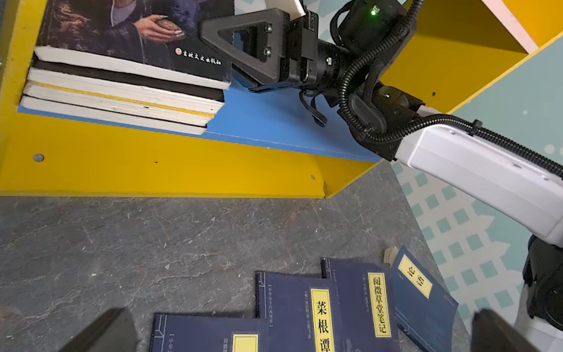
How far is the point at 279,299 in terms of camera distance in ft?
1.599

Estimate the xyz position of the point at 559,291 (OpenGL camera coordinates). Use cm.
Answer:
(26.4, -10.1, -32.4)

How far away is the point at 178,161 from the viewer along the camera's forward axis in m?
0.483

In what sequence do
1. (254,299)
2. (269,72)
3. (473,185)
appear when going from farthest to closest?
(254,299) → (473,185) → (269,72)

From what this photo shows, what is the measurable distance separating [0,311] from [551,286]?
49.6 centimetres

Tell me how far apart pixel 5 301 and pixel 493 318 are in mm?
380

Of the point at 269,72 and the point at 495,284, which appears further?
the point at 495,284

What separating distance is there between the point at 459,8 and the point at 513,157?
0.850ft

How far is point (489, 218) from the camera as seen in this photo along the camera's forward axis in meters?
0.774

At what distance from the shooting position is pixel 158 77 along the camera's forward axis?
0.900 feet

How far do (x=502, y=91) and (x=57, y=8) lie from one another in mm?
847

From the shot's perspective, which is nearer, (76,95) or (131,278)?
(76,95)

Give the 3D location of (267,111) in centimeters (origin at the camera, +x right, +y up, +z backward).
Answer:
(-1.6, 8.1, -44.2)

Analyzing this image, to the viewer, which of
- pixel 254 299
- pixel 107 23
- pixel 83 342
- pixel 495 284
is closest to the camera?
pixel 83 342

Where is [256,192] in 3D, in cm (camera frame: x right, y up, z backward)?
(-3.8, -2.1, -55.1)

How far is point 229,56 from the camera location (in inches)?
11.84

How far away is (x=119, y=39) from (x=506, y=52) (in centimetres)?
46.9

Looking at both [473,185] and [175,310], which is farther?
[175,310]

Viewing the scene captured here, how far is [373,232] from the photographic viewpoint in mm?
719

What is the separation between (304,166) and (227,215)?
203mm

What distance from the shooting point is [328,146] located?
0.497m

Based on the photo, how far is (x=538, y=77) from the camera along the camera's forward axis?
696 mm

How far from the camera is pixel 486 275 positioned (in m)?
0.781
